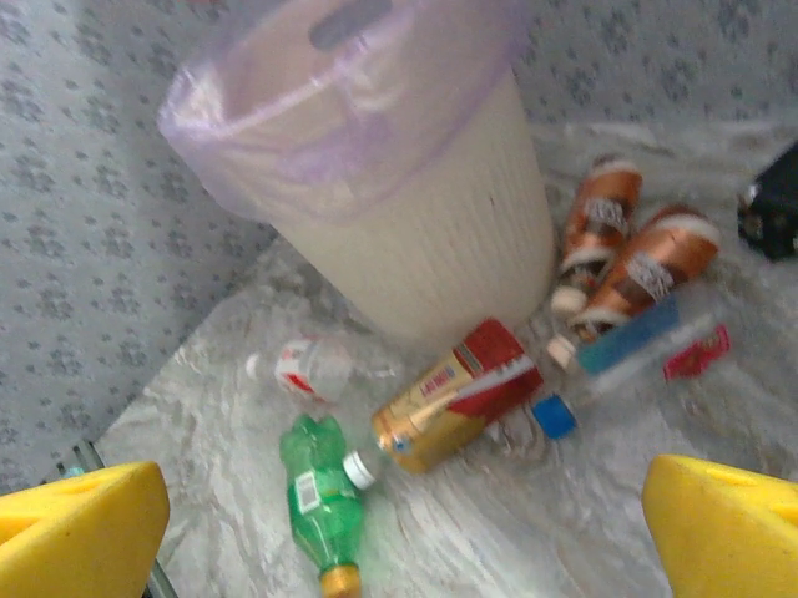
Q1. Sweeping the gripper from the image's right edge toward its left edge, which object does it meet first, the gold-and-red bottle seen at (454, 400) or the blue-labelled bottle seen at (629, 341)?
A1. the blue-labelled bottle

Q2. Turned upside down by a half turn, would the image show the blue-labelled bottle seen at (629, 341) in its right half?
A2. no

